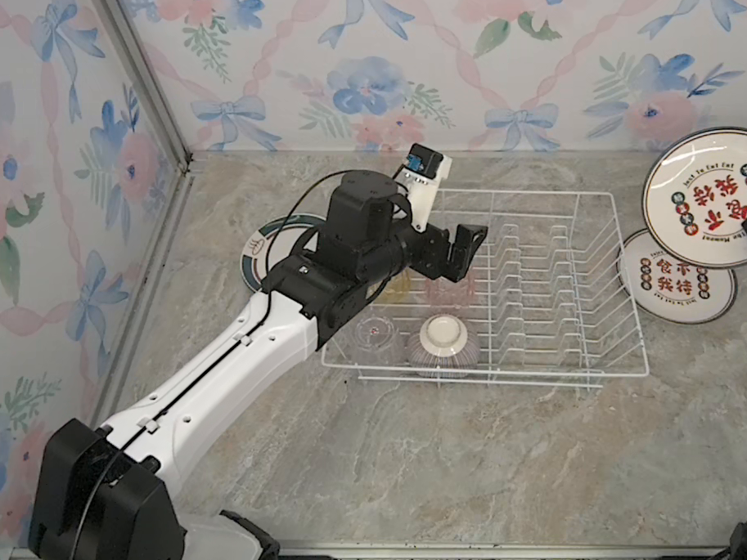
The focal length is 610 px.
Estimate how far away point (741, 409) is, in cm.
90.5
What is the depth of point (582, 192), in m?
1.175
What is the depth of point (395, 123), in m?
1.213
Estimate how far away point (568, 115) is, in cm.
119.9
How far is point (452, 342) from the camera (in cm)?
88.5
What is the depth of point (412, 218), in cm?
69.7
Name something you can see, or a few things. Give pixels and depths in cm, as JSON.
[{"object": "clear glass cup", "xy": [374, 332], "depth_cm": 86.1}, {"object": "white wire dish rack", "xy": [544, 294], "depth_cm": 102.5}, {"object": "striped ceramic bowl", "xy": [443, 336], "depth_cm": 89.3}]
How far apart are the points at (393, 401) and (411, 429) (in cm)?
5.0
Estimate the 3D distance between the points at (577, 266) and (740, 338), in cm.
27.7
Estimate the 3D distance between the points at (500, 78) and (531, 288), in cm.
38.9
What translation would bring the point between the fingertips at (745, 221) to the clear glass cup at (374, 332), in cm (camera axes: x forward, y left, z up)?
5.5, 49.6, -15.7
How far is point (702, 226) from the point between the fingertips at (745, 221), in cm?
5.4
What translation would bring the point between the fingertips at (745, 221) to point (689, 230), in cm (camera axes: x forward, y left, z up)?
3.6, 6.0, -1.4
